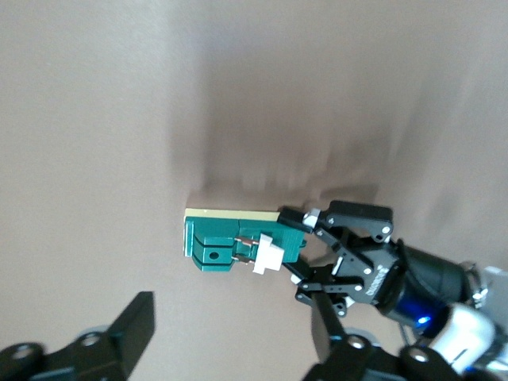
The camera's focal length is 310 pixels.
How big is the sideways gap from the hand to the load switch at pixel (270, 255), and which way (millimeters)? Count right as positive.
26
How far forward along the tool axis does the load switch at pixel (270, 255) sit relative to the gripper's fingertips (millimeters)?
126
